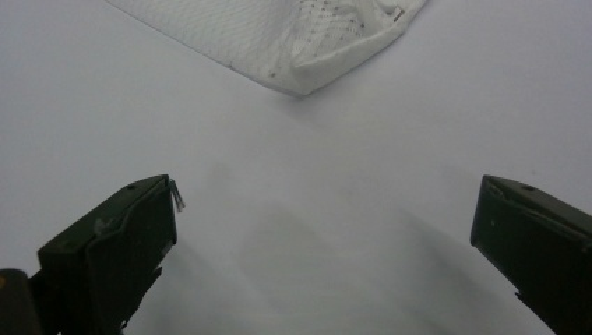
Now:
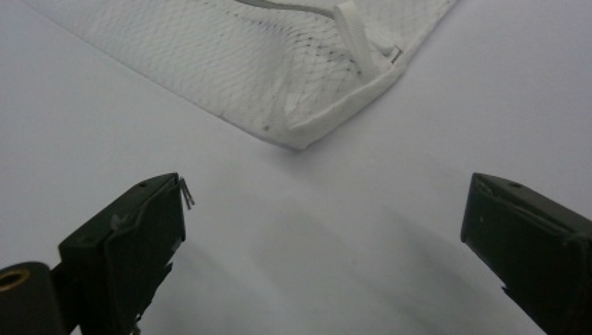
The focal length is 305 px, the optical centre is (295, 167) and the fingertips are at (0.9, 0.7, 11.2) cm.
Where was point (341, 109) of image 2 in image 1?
[344, 57]
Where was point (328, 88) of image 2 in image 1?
[333, 35]
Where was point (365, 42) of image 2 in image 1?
[369, 0]
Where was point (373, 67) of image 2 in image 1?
[375, 22]
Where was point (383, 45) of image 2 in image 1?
[386, 3]
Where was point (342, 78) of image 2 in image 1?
[346, 28]
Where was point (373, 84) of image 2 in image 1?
[375, 38]
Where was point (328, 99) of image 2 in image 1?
[332, 46]
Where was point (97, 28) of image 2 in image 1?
out of view
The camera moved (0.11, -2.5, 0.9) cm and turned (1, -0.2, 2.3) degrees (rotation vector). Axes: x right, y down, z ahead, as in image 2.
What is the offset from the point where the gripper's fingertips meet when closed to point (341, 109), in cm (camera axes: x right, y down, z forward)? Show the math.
Match in image 1: (344, 57)
Lens distortion: small
Corrected for the turn = (344, 57) rotated by (-1, 0.2, -2.3) degrees = (340, 61)
Shift in y = 61 - 109 = -48 px
Pixels from centre = 61 - 167 = -106 px
Depth = (focal length * move down - pixels from centre * move ahead) / shift = (305 * (-2.5) - (-106) * 0.9) / (-48) = (-762.5 - (-95.4)) / (-48) = -667.1 / (-48) = 13.9 cm
Right of the camera = (x - centre x) * depth / focal length = (341 - 295) * 13.9 / 305 = 2.1 cm
Down from the camera = (y - centre y) * depth / focal length = (109 - 167) * 13.9 / 305 = -2.6 cm
From the fingertips = (right, down, depth) - fingertips = (2.1, -2.6, 13.9) - (0.9, 0.7, 11.2) = (1.2, -3.3, 2.7) cm
Between the fingers? no
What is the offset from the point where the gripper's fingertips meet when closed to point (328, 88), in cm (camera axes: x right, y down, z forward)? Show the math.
Match in image 1: (333, 35)
Lens distortion: small
Corrected for the turn = (333, 35) rotated by (-1, 0.2, -2.3) degrees = (329, 40)
Shift in y = 40 - 88 = -48 px
Pixels from centre = 40 - 167 = -127 px
Depth = (focal length * move down - pixels from centre * move ahead) / shift = (305 * (-2.5) - (-127) * 0.9) / (-48) = (-762.5 - (-114.3)) / (-48) = -648.2 / (-48) = 13.5 cm
Right of the camera = (x - centre x) * depth / focal length = (328 - 295) * 13.5 / 305 = 1.5 cm
Down from the camera = (y - centre y) * depth / focal length = (88 - 167) * 13.5 / 305 = -3.5 cm
From the fingertips = (right, down, depth) - fingertips = (1.5, -3.5, 13.5) - (0.9, 0.7, 11.2) = (0.6, -4.2, 2.3) cm
Between the fingers? no
